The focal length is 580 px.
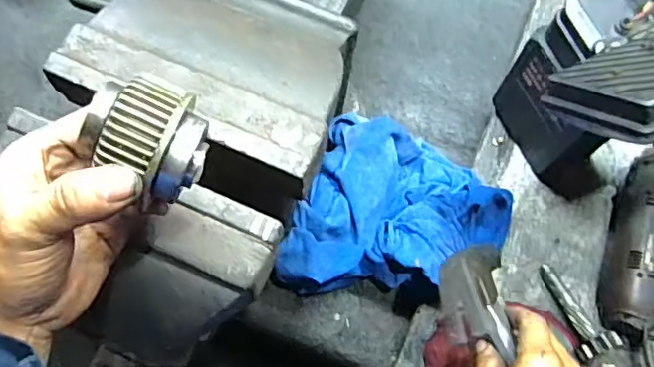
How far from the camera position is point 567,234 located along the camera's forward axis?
2.106 ft

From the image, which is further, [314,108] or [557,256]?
[557,256]

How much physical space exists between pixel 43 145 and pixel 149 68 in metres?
0.126

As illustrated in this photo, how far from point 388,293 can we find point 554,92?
281 mm

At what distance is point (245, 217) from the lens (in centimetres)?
36.9

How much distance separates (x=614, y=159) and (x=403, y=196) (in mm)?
247

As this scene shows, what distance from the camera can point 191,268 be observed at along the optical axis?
360 millimetres

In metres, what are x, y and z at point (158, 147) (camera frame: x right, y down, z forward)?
(-0.078, -0.016, 0.265)

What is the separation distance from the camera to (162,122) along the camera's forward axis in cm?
26.7

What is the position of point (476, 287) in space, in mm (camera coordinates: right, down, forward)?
(120, 87, 476)

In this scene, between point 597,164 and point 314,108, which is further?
point 597,164

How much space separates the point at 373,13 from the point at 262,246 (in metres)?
0.482

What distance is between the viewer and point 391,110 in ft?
2.360

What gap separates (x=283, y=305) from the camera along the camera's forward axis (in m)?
0.618

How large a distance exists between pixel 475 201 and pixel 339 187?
13.9 centimetres

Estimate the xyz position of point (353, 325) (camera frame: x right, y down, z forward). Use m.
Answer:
(0.028, 0.154, 0.615)

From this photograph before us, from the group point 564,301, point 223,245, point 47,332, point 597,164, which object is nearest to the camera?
point 47,332

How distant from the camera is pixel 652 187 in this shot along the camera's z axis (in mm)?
631

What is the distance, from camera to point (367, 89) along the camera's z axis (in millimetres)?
729

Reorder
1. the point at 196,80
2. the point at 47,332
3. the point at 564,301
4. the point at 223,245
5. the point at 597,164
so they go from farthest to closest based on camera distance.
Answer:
the point at 597,164 → the point at 564,301 → the point at 196,80 → the point at 223,245 → the point at 47,332

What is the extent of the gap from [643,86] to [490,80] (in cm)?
34.5

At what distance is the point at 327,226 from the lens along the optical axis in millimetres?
552

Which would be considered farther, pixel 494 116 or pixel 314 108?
pixel 494 116
